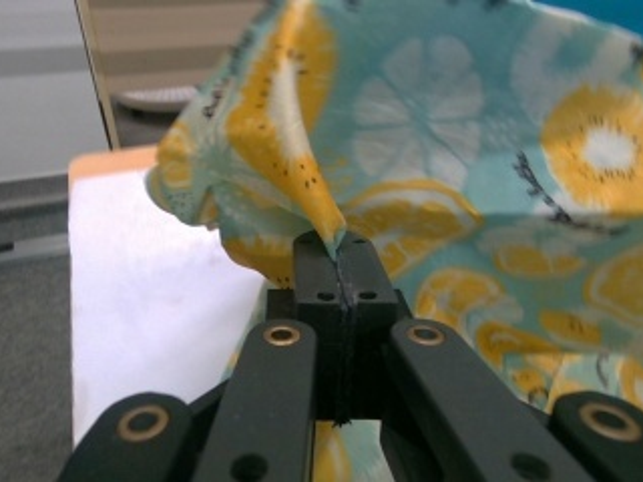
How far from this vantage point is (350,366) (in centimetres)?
8.4

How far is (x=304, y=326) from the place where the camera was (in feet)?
0.241

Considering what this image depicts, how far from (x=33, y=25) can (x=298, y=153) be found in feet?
4.692

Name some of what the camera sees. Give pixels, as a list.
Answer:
- cloth [509, 151]

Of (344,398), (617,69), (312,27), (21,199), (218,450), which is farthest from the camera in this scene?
(21,199)

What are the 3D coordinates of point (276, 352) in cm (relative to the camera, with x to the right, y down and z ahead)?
(-0.7, 1.7, 6.7)

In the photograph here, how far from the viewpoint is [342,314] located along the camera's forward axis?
0.082 metres

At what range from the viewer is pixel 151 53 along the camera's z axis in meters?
1.349

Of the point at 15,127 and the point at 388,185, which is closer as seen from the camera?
the point at 388,185

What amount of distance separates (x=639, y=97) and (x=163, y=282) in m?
0.325

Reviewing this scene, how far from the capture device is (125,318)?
324 millimetres

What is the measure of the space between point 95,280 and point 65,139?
1245 mm

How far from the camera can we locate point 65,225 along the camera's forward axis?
52.01 inches

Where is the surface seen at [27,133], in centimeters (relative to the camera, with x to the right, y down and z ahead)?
(-92.3, -33.8, 128.4)

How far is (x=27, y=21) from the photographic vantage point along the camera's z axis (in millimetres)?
1125

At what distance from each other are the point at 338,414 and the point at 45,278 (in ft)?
4.278

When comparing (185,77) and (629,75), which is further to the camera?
(185,77)

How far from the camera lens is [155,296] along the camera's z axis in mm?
345
